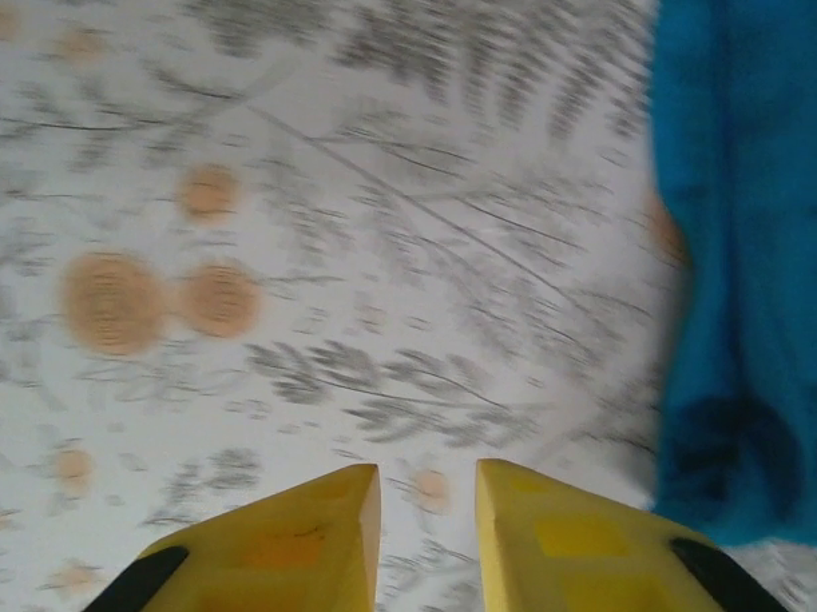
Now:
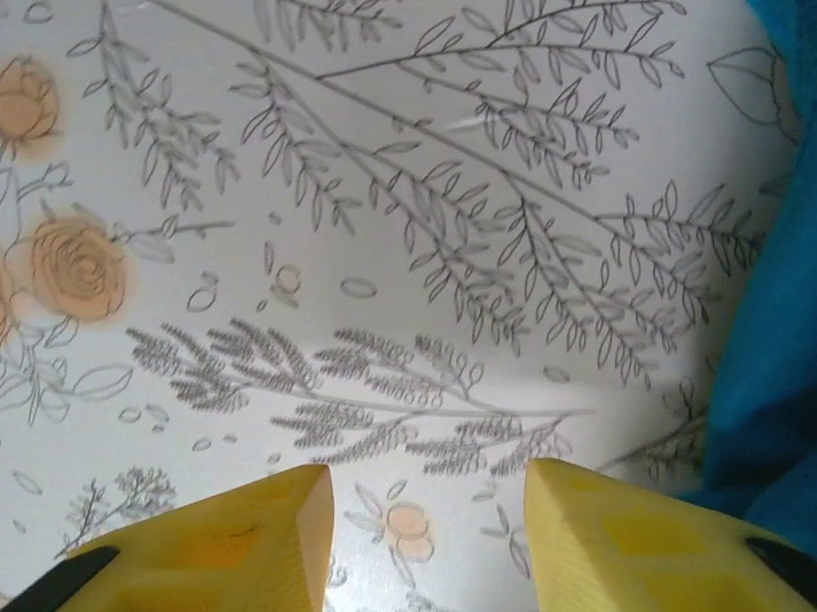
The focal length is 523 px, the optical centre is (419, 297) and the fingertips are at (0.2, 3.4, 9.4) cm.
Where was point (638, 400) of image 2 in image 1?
[583, 400]
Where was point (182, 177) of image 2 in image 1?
[311, 246]
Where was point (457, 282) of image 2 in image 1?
[480, 323]
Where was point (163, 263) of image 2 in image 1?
[287, 300]
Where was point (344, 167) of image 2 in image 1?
[421, 251]
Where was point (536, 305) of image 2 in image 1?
[527, 339]
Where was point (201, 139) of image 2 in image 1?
[328, 225]
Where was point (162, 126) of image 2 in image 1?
[304, 215]
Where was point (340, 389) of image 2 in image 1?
[397, 389]
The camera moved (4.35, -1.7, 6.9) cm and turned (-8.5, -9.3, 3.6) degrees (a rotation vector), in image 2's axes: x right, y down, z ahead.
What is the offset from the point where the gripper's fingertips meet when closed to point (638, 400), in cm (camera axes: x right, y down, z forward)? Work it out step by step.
Match in image 1: (583, 400)
Lens distortion: small
Without the rotation = (583, 400) rotated by (8.5, 9.3, -3.6) degrees = (683, 312)
Disparity in y = 312 - 400 = -88 px
Pixels from centre = 312 - 297 = 15 px
Depth = (focal length * move down - pixels from centre * move ahead) / disparity = (523 * (-1.7) - 15 * 6.9) / (-88) = (-889.1 - 103.5) / (-88) = -992.6 / (-88) = 11.3 cm
Right of the camera = (x - centre x) * depth / focal length = (638 - 419) * 11.3 / 523 = 4.7 cm
Down from the camera = (y - centre y) * depth / focal length = (400 - 297) * 11.3 / 523 = 2.2 cm
Offset = (right, down, depth) - fingertips = (4.7, 2.2, 11.3) - (0.2, 3.4, 9.4) = (4.5, -1.2, 1.9) cm
Between the fingers? no
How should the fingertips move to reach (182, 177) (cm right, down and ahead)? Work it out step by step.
Match in image 1: (311, 246)
Lens distortion: small
Without the rotation = (311, 246) rotated by (8.5, 9.3, -3.6) degrees = (390, 172)
Disparity in x = 390 - 182 = 208 px
Pixels from centre = 390 - 419 = -29 px
Depth = (focal length * move right - pixels from centre * move ahead) / disparity = (523 * 4.35 - (-29) * 6.9) / 208 = (2275.05 - (-200.1)) / 208 = 2475.15 / 208 = 11.9 cm
Right of the camera = (x - centre x) * depth / focal length = (182 - 419) * 11.9 / 523 = -5.4 cm
Down from the camera = (y - centre y) * depth / focal length = (177 - 297) * 11.9 / 523 = -2.7 cm
Offset = (right, down, depth) - fingertips = (-5.4, -2.7, 11.9) - (0.2, 3.4, 9.4) = (-5.6, -6.1, 2.5) cm
Between the fingers? no
